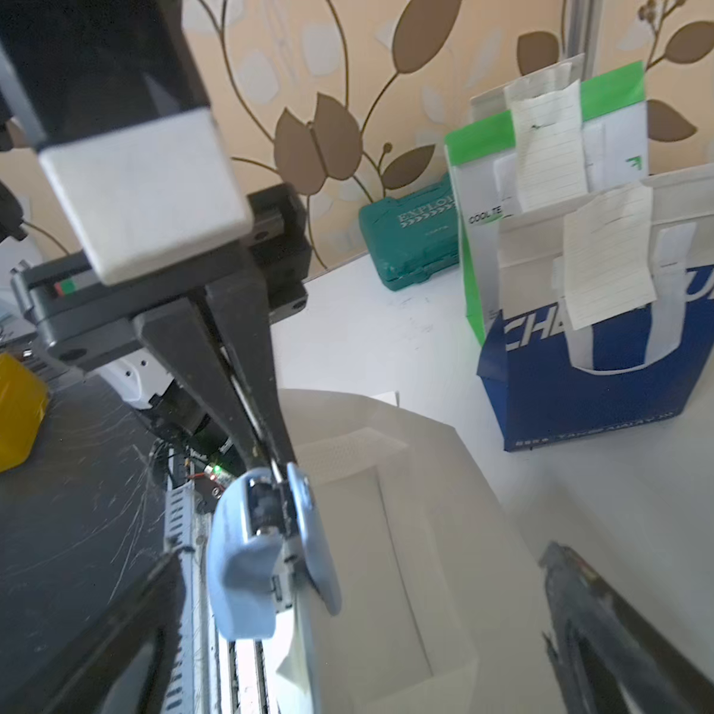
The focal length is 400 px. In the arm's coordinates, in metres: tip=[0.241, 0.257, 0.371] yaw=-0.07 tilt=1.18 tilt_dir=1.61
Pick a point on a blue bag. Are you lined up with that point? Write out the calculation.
Blue bag: at (606, 370)
Spot straight below the gripper: (460, 678)
Gap right in the picture ≈ 0.176 m
Gap up in the picture ≈ 0.214 m
Picture right, in the arm's axes = (cos(yaw), sin(yaw)) = (cos(-0.07), sin(-0.07)) = (0.998, -0.070)
Picture up, in the arm's axes = (-sin(yaw), cos(yaw)) = (0.070, 0.998)
Move = gap right × picture right + gap up × picture up = 0.176 × (0.998, -0.070) + 0.214 × (0.070, 0.998) = (0.191, 0.201) m
New position = tip + move = (0.241, 0.257) + (0.191, 0.201) = (0.432, 0.458) m
Distance to move = √(0.191² + 0.201²) = 0.277 m
Lined up (within 0.02 m)? 0.277 ≥ 0.02, so no
